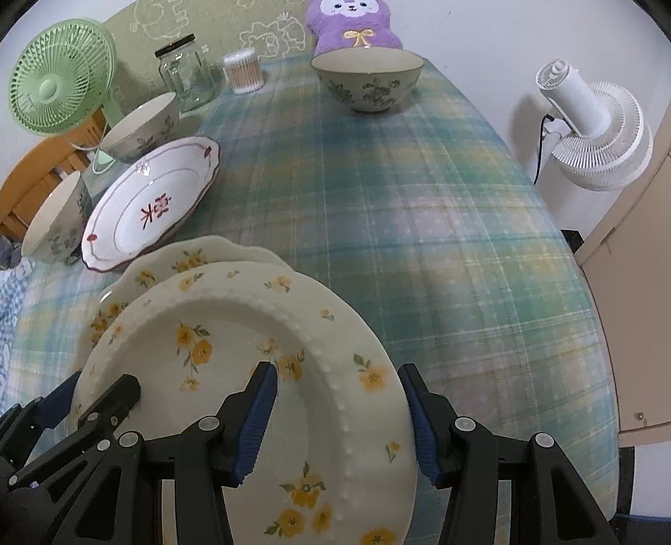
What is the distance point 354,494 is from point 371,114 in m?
0.342

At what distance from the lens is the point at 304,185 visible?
0.235 m

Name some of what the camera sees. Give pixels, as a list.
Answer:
- purple plush (353, 17)

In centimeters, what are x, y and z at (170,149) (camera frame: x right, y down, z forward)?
(-18.8, -14.7, 26.2)

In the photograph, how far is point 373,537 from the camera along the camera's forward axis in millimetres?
61

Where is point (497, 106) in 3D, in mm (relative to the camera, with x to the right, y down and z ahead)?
(389, -414, 513)

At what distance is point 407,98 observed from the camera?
31.1cm

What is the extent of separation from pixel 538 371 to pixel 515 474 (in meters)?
0.110

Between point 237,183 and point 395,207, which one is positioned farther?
point 237,183

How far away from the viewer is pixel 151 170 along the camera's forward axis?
0.868 feet

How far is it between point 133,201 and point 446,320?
33.6cm

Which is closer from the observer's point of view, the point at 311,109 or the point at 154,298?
the point at 154,298

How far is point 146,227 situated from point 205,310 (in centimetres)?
16.8

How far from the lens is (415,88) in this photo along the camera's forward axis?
328 millimetres

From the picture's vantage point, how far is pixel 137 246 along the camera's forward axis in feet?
0.722

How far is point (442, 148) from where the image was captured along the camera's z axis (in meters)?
0.248

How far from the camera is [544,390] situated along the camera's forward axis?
0.128 metres

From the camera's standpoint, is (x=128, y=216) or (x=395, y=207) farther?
(x=128, y=216)
